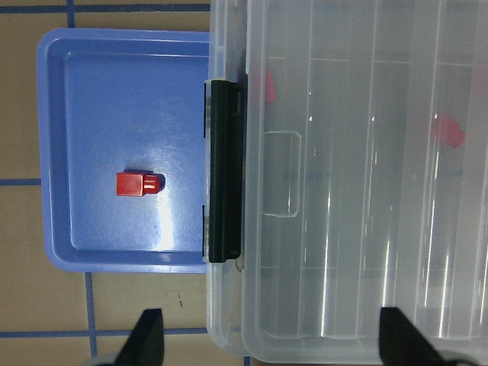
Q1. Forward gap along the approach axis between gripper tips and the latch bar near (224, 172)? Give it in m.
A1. 0.19 m in the pointing direction.

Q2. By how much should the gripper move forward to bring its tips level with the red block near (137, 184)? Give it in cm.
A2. About 33 cm.

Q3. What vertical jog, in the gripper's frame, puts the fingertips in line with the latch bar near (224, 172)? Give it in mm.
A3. Go 49 mm up.

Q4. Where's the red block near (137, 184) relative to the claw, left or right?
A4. That's left.

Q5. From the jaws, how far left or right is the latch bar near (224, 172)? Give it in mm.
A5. About 33 mm to the left, I think.

